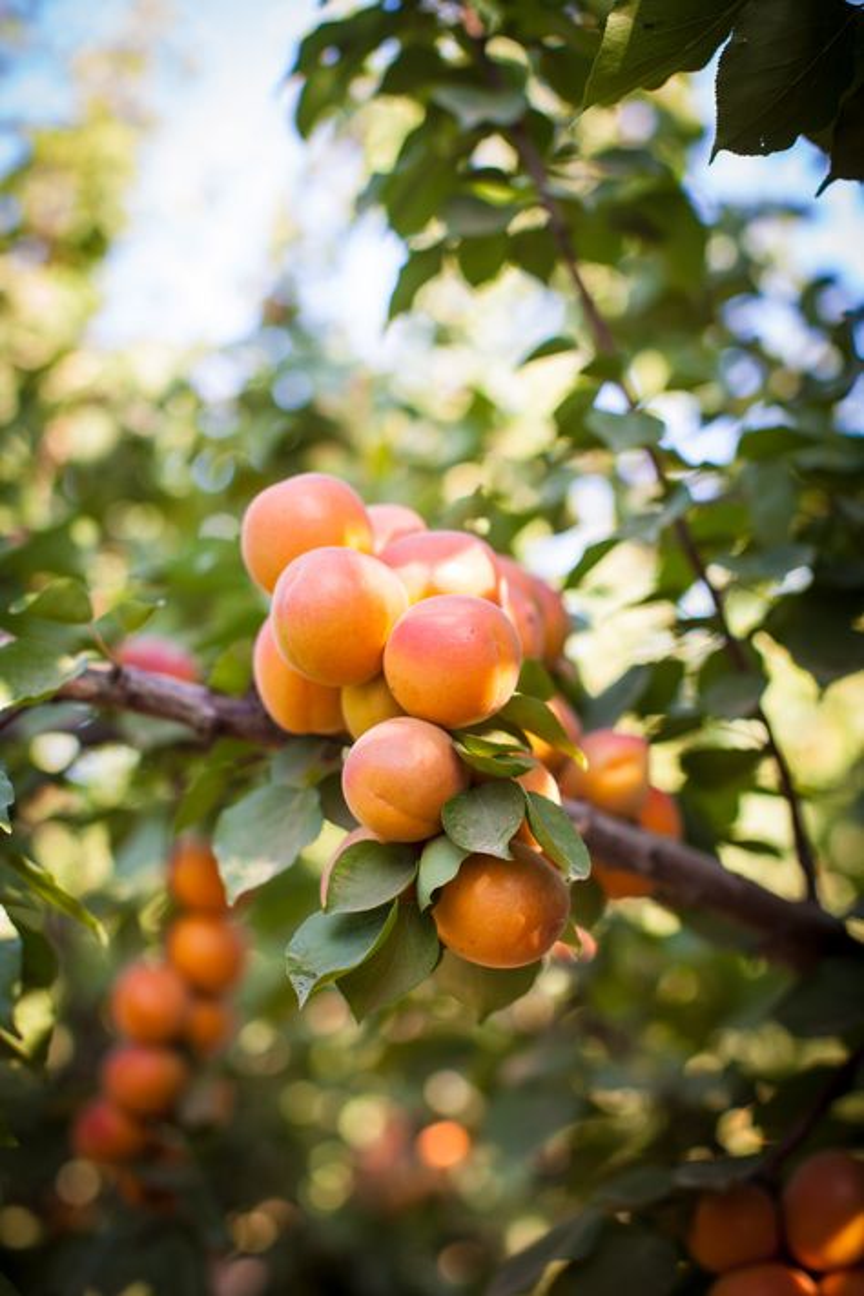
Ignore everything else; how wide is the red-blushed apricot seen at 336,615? 46 mm
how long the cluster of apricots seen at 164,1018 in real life 181 mm
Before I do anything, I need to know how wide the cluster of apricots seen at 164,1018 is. 69 mm
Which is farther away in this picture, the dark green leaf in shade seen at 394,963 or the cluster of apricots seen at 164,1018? the cluster of apricots
